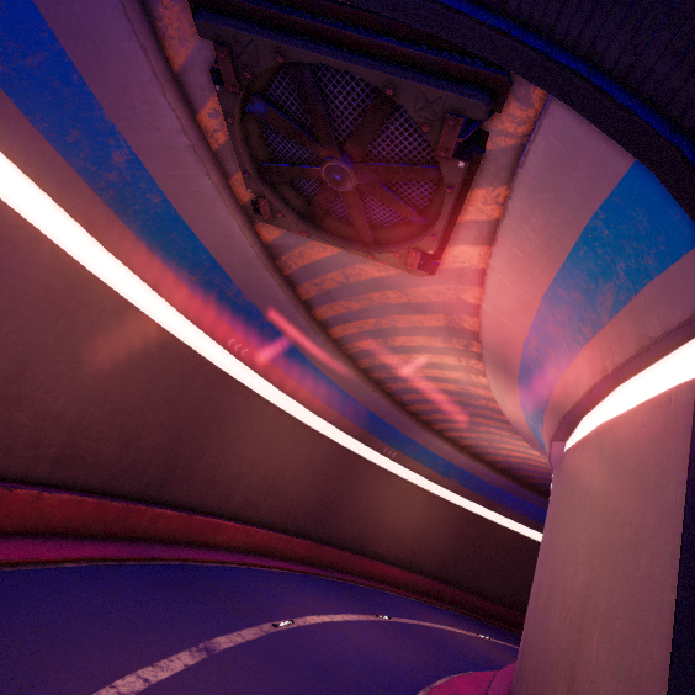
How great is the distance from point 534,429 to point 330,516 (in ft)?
51.1

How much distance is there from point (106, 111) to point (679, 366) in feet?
42.5

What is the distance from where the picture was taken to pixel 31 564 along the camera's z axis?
10.3m

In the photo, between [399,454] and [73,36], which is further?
[399,454]

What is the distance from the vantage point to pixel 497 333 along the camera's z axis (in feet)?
40.4

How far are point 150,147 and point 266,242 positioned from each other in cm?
475

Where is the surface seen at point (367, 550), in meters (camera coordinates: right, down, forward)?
(1.52, 15.08, 28.83)

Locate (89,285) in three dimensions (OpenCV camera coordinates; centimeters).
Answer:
(-788, -189, 1224)

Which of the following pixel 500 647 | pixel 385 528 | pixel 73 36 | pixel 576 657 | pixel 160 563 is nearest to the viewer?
pixel 576 657

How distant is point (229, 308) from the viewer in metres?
16.9

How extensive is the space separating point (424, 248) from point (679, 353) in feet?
19.1

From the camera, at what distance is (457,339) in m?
16.1

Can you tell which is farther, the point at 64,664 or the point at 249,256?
the point at 249,256

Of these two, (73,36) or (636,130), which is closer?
(636,130)

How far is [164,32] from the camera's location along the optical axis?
8484 millimetres

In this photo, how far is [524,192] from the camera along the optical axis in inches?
303

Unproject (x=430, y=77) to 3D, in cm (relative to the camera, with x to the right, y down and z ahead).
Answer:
(137, -443, 658)

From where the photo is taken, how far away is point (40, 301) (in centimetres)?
1106

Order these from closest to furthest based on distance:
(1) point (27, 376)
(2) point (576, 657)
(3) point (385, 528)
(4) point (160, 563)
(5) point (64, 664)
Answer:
(2) point (576, 657) < (5) point (64, 664) < (1) point (27, 376) < (4) point (160, 563) < (3) point (385, 528)

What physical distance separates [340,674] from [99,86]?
16.3 metres

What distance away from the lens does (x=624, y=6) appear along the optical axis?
15.5 feet

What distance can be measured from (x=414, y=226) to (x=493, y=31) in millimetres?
5001

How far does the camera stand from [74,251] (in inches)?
471
